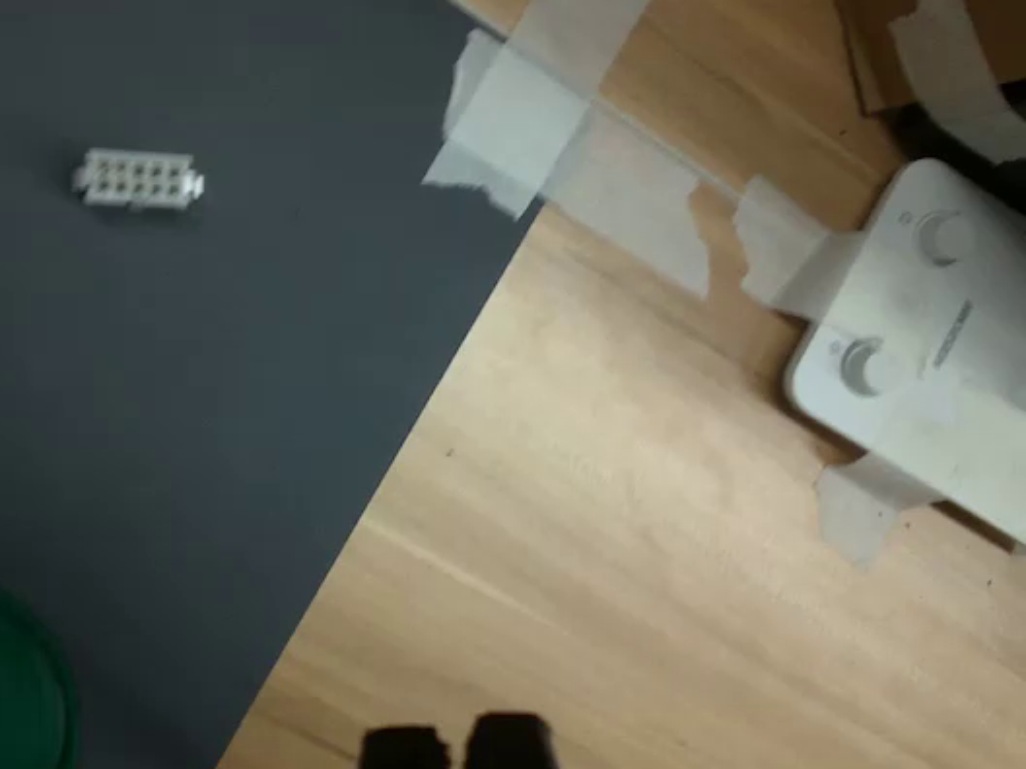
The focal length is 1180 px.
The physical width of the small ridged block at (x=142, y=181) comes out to 1.4 cm.
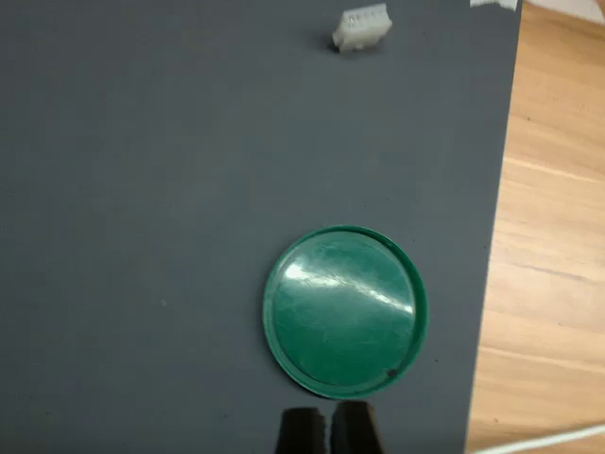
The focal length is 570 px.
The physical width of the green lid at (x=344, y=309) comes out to 8.7 cm.
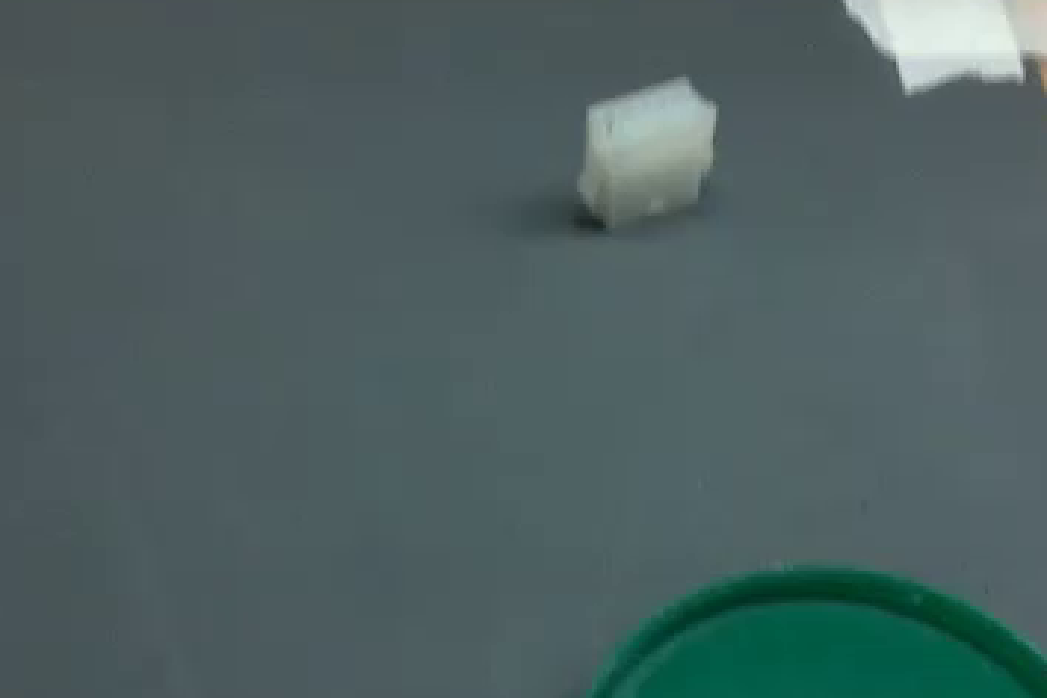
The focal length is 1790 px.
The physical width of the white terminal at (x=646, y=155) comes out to 2.9 cm.
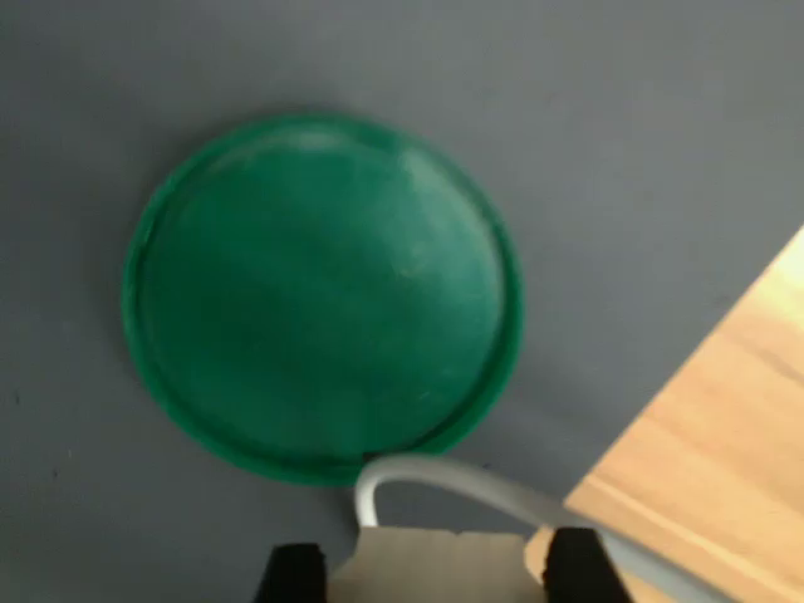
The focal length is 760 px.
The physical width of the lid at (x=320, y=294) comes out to 8.8 cm.
